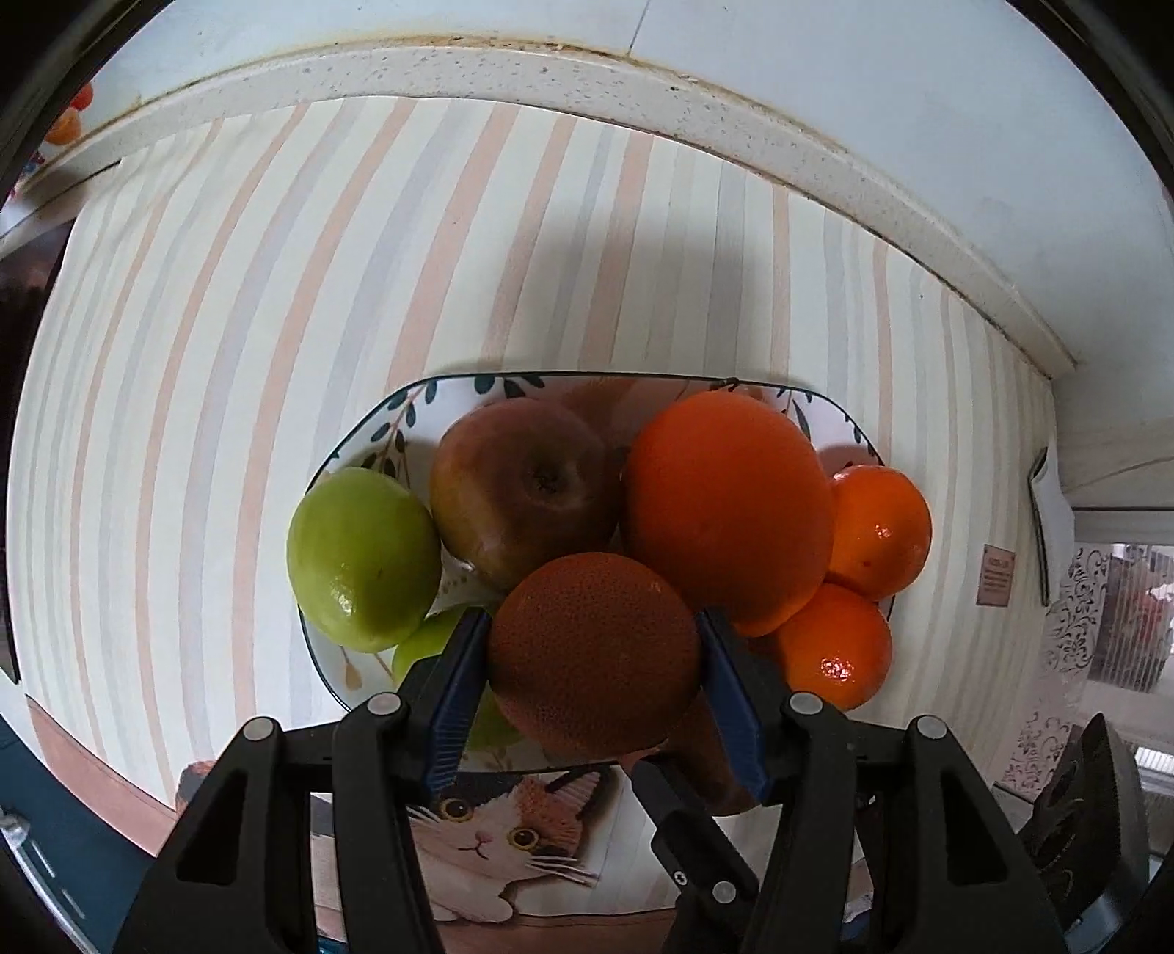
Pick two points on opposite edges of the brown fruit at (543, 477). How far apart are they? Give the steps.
Real span ≈ 5.6 cm
Edge pixels: (437, 524), (607, 449)
Apparent span = √((607 - 437)² + (524 - 449)²) = 186 px
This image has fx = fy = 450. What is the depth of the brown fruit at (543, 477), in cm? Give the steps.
Depth = focal length · real span / apparent span = 450 · 5.6 / 186 = 13.5 cm
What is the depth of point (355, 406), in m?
0.176
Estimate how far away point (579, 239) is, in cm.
19.7
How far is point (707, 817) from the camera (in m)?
0.099
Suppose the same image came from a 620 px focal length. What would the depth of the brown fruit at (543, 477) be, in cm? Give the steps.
Depth = focal length · real span / apparent span = 620 · 5.6 / 186 = 18.7 cm
